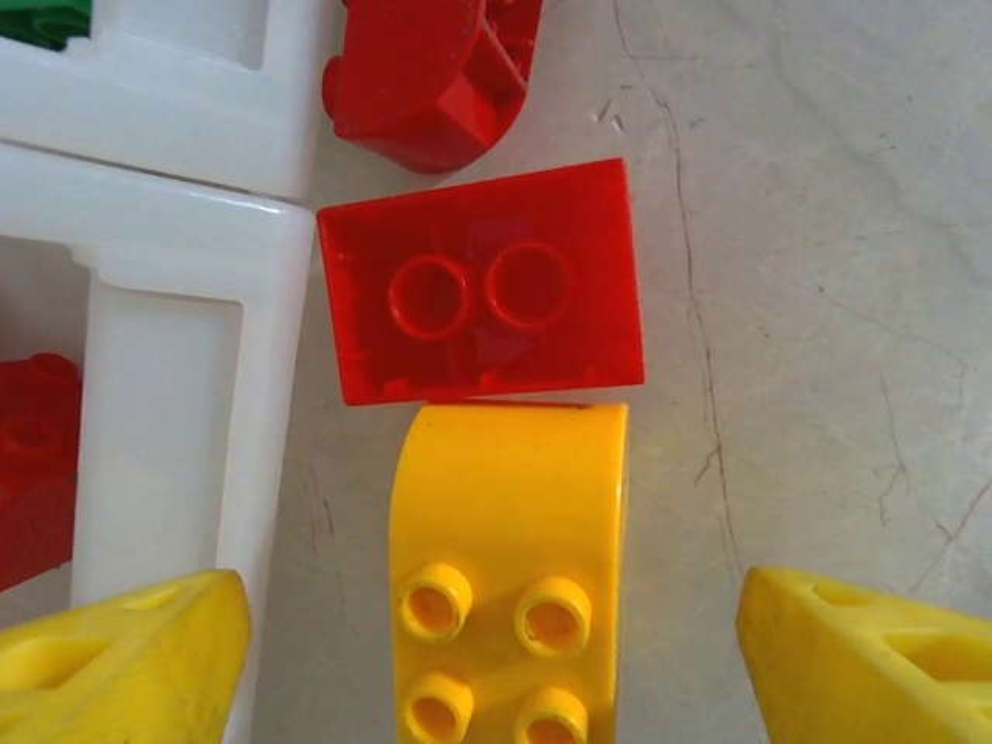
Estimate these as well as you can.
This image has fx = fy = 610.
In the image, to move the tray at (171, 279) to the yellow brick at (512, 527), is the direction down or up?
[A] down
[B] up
A
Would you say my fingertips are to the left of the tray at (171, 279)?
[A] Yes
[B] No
B
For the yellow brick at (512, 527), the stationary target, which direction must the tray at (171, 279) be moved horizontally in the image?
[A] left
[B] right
B
